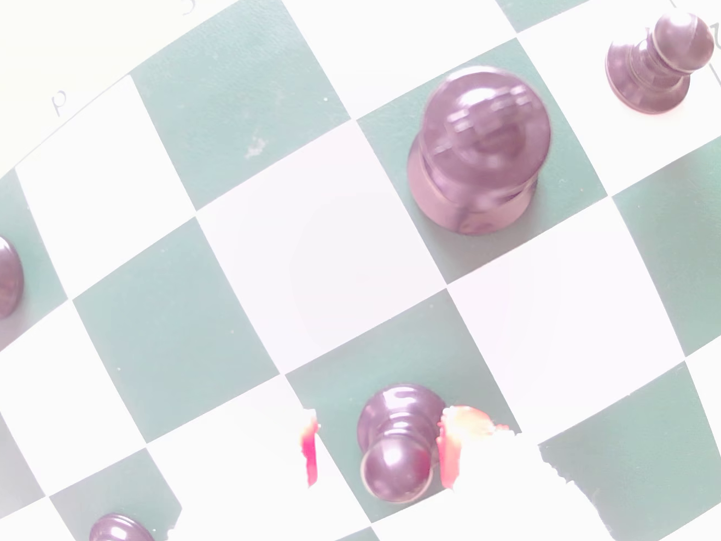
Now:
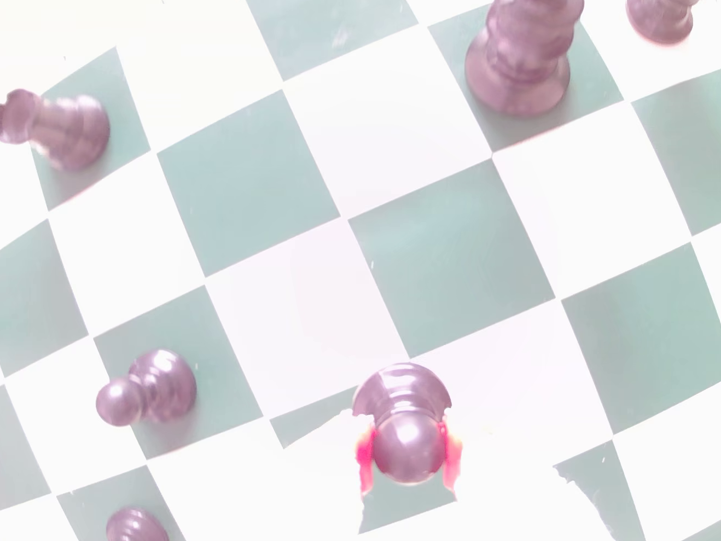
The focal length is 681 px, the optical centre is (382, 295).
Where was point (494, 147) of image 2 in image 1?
[448, 277]
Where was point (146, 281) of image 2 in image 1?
[87, 441]
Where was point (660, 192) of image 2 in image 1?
[649, 307]
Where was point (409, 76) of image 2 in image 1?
[339, 195]
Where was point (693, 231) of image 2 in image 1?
[687, 350]
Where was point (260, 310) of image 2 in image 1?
[207, 473]
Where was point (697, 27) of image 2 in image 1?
[694, 86]
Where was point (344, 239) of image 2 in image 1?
[284, 396]
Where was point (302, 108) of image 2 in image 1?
[220, 245]
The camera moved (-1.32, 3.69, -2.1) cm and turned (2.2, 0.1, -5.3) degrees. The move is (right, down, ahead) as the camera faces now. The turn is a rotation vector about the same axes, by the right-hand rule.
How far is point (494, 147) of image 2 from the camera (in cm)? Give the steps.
Match in image 1: (448, 277)
Lens distortion: small
Without the rotation = (448, 277) rotated by (-2.2, -0.1, 5.3) degrees = (447, 309)
Disparity in y = 309 − 147 = 162 px
Pixels from centre = 309 − 295 = 14 px
Depth = (focal length × move down − pixels from centre × move ahead) / disparity = (681 × 3.69 − 14 × (-2.1)) / 162 = (2512.89 − (-29.4)) / 162 = 2542.29 / 162 = 15.7 cm
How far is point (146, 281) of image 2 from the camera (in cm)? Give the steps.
Match in image 1: (87, 441)
Lens distortion: too large to triangulate
Estimated depth ≈ 16.1 cm
